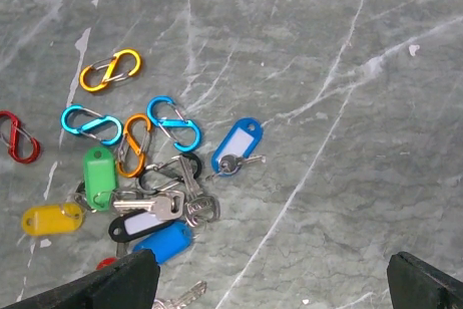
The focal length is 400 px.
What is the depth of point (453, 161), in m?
0.285
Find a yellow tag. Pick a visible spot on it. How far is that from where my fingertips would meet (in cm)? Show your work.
Where the fingertips would meet: at (278, 255), depth ~ 14.9 cm
Yellow tag: at (44, 219), depth ~ 29.7 cm
Forward = object depth - fingertip depth = 29.7 - 14.9 = 14.8 cm
Right of the fingertips ~ -18.1 cm
Down from the fingertips ~ -1.1 cm
Total distance = sqrt(forward**2 + right**2 + down**2) = sqrt(14.8**2 + (-18.1)**2 + (-1.1)**2) = 23.4 cm
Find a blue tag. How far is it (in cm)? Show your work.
Pixel: (243, 138)
Opposite edges: (224, 138), (249, 155)
Apparent size = sqrt((249 - 224)**2 + (155 - 138)**2) = 30 px
Real size ~ 2.3 cm
Distance = focal length * real size / apparent size = 400 * 2.3 / 30 = 30.7 cm
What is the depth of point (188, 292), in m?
0.285
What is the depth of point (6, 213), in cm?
30.3
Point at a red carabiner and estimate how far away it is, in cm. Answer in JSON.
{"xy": [15, 128], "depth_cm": 30.9}
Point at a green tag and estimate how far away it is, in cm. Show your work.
Pixel: (100, 179)
Opposite edges: (97, 146), (103, 209)
Apparent size = sqrt((103 - 97)**2 + (209 - 146)**2) = 63 px
Real size ~ 4.9 cm
Distance = focal length * real size / apparent size = 400 * 4.9 / 63 = 31.1 cm
